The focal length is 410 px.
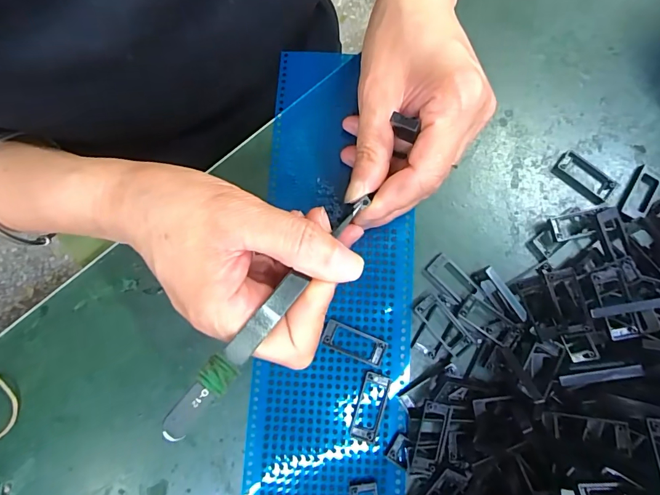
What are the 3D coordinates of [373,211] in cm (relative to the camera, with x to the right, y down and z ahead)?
(2.3, -1.9, 20.8)

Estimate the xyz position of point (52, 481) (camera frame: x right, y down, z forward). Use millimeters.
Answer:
(-147, 124, 218)

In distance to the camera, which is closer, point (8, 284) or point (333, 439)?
point (333, 439)

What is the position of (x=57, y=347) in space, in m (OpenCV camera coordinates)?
(-0.153, 0.056, 0.231)

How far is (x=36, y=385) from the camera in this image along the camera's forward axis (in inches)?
8.94

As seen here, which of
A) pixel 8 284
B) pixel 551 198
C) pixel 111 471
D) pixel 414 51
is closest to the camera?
pixel 414 51

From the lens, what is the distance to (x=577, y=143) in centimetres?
25.3

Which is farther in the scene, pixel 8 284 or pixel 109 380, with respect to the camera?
pixel 8 284

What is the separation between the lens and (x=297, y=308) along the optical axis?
0.176m

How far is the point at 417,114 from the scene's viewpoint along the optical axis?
201mm

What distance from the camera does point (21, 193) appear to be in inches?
7.94

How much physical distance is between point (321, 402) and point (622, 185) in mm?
225

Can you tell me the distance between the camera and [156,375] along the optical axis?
9.12 inches

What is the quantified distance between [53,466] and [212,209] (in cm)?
17.0

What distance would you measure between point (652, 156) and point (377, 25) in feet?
0.623

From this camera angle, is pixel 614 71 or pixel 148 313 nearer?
pixel 148 313

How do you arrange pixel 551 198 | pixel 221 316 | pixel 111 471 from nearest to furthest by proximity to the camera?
pixel 221 316 → pixel 111 471 → pixel 551 198

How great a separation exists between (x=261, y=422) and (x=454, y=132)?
183 mm

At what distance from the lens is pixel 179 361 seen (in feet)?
0.764

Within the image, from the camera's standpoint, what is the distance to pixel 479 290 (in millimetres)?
234

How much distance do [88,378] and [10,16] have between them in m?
0.176

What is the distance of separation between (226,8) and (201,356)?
18.7cm

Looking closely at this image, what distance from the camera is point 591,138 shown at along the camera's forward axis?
0.252m
